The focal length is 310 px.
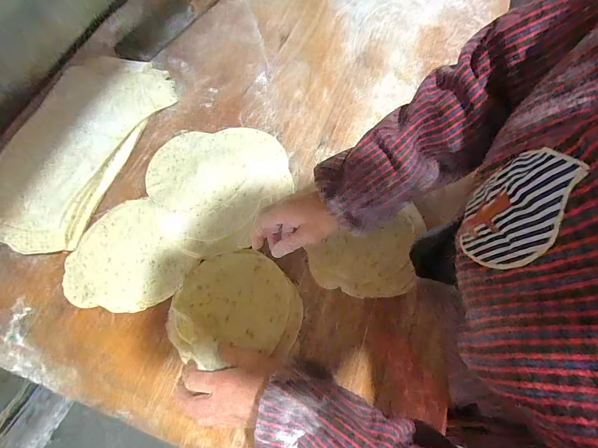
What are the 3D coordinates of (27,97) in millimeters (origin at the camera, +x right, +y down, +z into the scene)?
(-490, -229, 565)

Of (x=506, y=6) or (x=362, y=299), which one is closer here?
(x=362, y=299)

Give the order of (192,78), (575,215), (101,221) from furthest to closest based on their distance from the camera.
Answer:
(192,78) → (101,221) → (575,215)

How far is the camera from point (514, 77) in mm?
289

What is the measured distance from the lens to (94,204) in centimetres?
48.8

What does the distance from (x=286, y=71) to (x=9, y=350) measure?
24.26 inches

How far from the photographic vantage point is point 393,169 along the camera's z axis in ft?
1.147

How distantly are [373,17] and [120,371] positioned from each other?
2.593 ft

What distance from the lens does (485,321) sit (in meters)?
0.215

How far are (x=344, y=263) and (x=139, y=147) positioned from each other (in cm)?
40.3

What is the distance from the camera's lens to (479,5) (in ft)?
2.249

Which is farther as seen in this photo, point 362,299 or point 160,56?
point 160,56

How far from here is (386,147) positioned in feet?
1.130

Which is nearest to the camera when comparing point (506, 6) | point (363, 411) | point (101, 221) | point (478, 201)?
point (478, 201)

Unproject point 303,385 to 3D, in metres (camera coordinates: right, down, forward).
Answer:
(0.004, 0.153, 0.297)

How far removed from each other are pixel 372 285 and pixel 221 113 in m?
0.402

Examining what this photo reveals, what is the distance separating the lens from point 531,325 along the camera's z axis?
18.7cm

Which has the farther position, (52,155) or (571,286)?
(52,155)

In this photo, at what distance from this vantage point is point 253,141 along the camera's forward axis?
53.9 cm

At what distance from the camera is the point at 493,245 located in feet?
0.731

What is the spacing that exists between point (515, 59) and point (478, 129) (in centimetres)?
6.6

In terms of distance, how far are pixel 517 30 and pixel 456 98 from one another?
2.81 inches

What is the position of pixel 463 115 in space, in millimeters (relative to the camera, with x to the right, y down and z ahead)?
(170, -112, 324)
